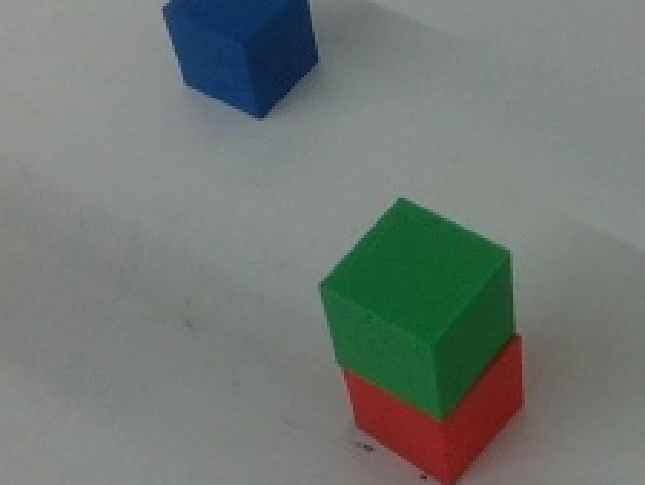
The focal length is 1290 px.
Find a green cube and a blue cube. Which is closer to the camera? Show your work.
Green cube: pixel (419, 285), depth ~ 46.0 cm
Blue cube: pixel (242, 30), depth ~ 60.7 cm
Depths: 46.0 < 60.7
Answer: green cube
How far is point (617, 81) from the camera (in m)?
0.648
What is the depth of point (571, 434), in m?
0.535
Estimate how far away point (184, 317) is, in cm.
57.7
